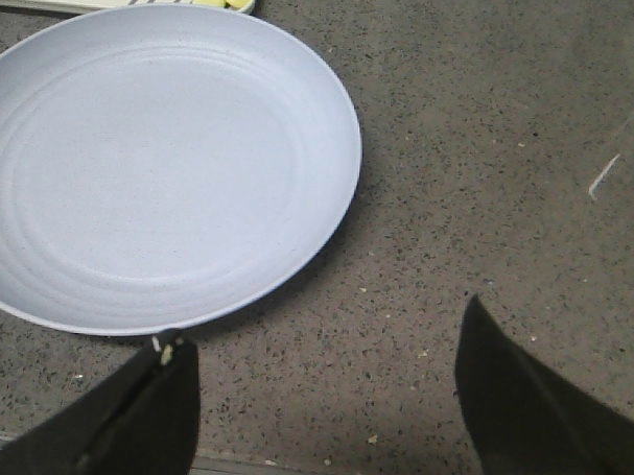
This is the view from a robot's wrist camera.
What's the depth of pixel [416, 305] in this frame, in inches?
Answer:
10.6 inches
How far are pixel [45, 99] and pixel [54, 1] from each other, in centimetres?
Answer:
9.6 centimetres
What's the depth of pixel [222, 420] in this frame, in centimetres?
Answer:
23.6 centimetres
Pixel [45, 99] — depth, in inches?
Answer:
12.5 inches
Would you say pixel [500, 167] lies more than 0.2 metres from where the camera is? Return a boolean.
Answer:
true
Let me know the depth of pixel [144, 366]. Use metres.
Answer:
0.094 metres
